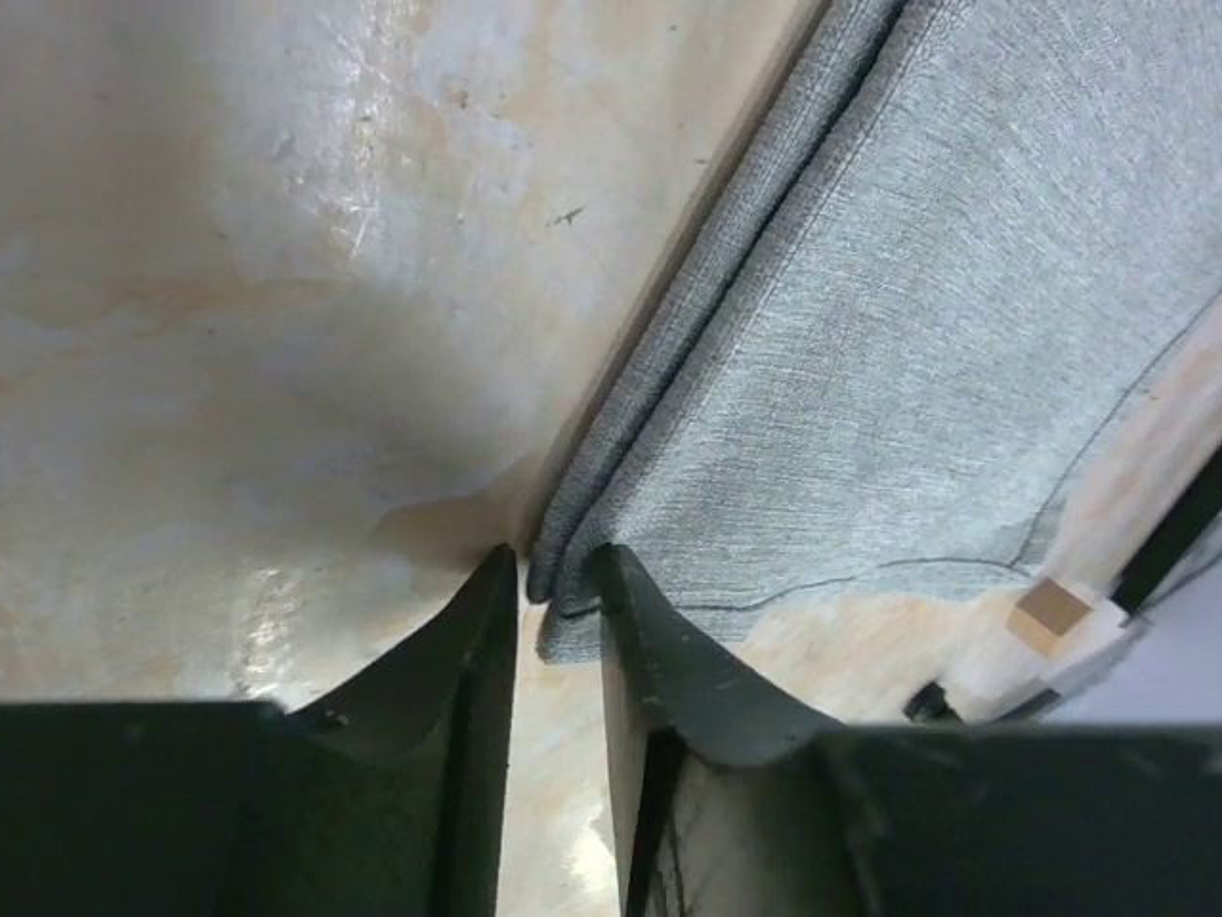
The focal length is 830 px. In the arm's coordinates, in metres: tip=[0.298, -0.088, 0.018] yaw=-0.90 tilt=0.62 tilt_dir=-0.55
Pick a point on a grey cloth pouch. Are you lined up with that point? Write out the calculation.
Grey cloth pouch: pixel (884, 377)
Spot straight below the gripper: (549, 556)
Gap right in the picture ≈ 0.088 m
Gap up in the picture ≈ 0.008 m
Picture right, in the arm's axes = (cos(yaw), sin(yaw)) = (cos(-0.90), sin(-0.90)) = (0.622, -0.783)
Picture up, in the arm's axes = (-sin(yaw), cos(yaw)) = (0.783, 0.622)
Move = gap right × picture right + gap up × picture up = 0.088 × (0.622, -0.783) + 0.008 × (0.783, 0.622) = (0.061, -0.064) m
Target = tip + move = (0.298, -0.088) + (0.061, -0.064) = (0.359, -0.152) m
Distance to move = √(0.061² + (-0.064)²) = 0.088 m
Lined up (within 0.02 m)? 0.088 ≥ 0.02, so no
